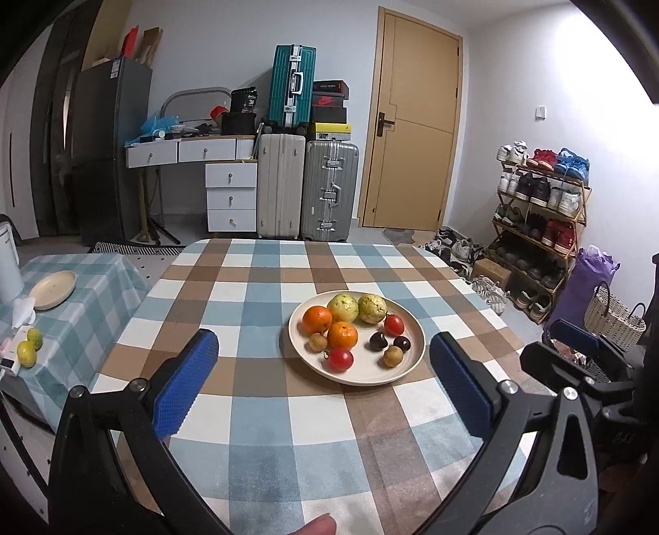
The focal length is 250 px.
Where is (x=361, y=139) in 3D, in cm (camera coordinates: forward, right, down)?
(242.8, 40.0, -125.1)

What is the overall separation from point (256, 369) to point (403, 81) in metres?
2.99

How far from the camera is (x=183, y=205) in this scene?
2.27 meters

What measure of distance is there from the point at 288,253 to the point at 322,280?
0.506 feet

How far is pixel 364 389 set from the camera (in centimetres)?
31.8

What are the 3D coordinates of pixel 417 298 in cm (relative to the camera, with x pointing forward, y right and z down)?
(54.4, 21.3, 9.1)

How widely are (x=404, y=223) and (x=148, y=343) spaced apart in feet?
9.63

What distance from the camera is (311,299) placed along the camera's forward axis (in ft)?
1.50

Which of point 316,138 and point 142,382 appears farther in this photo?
point 316,138

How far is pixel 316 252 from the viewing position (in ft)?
2.35

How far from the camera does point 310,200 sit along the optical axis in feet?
6.01

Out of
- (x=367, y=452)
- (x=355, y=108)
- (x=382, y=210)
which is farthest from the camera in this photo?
(x=382, y=210)

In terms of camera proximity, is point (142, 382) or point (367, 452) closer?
point (142, 382)

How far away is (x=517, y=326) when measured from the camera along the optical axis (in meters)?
1.24

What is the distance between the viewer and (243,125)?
1625 millimetres

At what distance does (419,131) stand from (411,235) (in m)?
1.21

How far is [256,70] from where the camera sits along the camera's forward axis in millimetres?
1846
